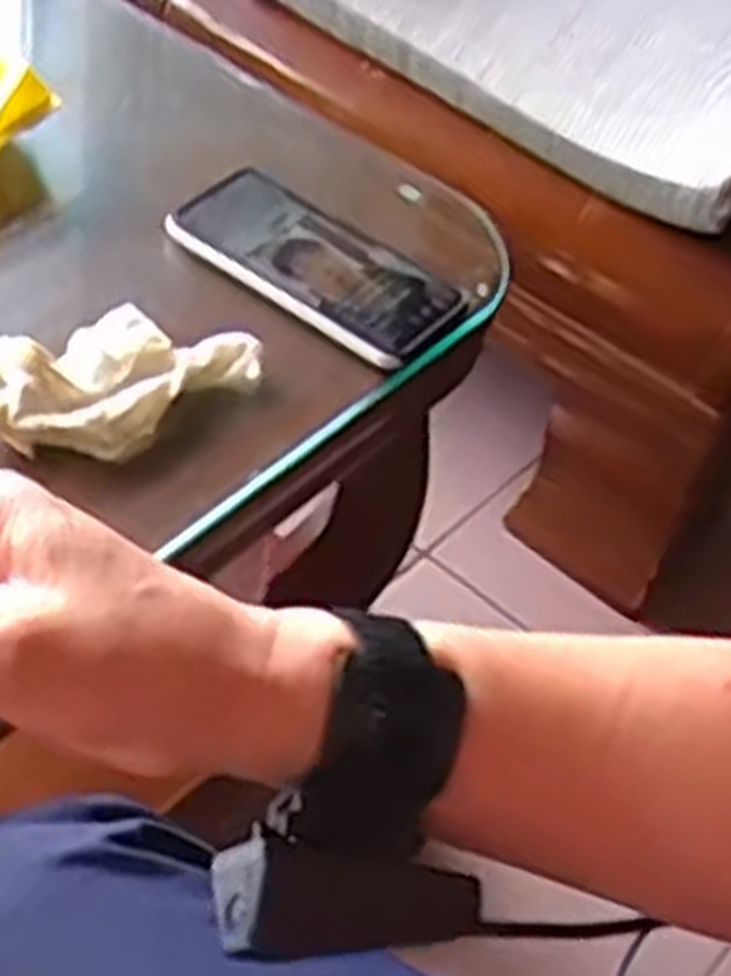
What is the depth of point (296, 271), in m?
0.74
